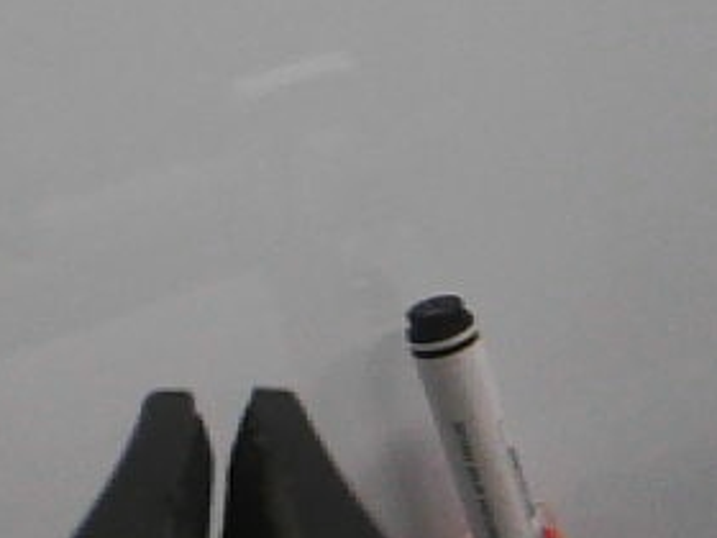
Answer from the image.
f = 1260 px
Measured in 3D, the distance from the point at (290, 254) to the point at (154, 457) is 17.7 cm.
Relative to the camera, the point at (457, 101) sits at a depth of 28.9 cm.
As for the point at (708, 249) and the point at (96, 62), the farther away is the point at (708, 249).
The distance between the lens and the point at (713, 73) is 33.0 cm.
